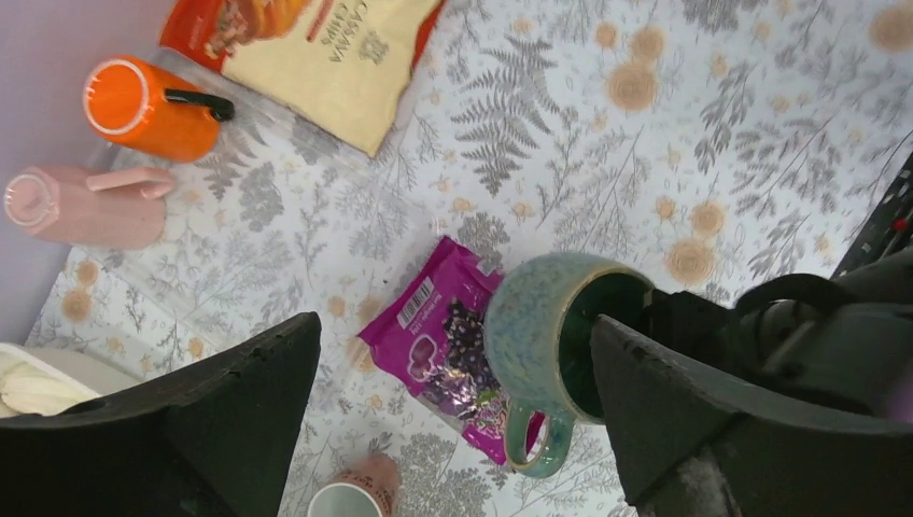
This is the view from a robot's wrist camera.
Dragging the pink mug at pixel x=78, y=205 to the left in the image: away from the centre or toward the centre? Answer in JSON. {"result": "away from the centre"}
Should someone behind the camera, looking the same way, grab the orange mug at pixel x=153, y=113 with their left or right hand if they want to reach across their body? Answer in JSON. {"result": "right"}
